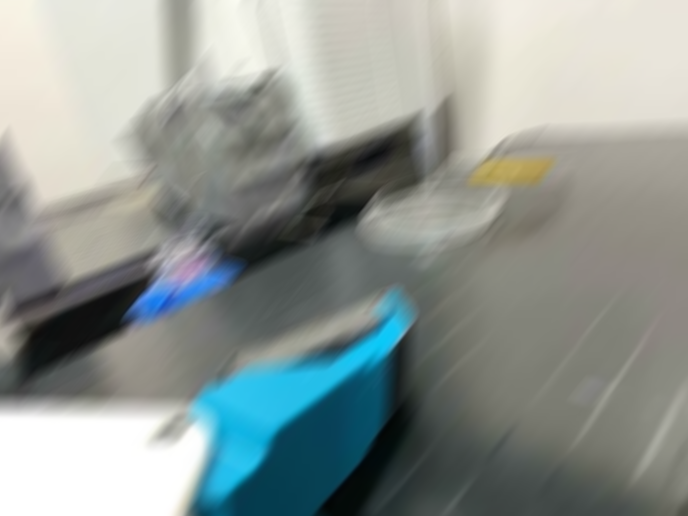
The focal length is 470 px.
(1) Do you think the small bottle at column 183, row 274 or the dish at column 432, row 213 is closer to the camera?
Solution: The small bottle.
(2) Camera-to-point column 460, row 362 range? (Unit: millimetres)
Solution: 178 mm.
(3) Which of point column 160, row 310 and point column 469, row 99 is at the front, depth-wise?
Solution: Point column 160, row 310.
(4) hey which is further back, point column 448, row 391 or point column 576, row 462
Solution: Point column 448, row 391.
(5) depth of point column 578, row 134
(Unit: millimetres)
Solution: 521 mm.
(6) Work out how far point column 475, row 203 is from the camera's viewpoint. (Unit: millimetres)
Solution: 344 mm.
